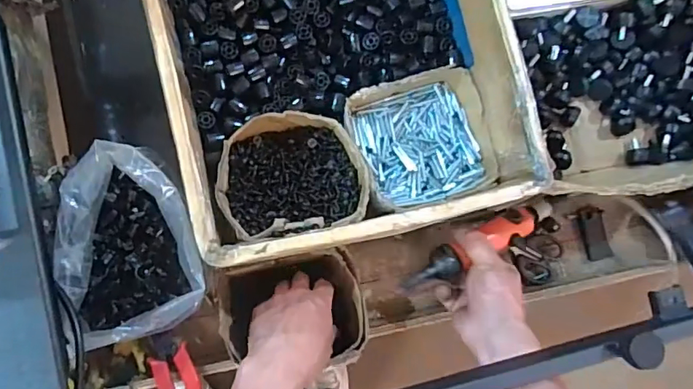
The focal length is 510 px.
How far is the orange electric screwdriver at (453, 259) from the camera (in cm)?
60.6
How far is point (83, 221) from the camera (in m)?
0.451
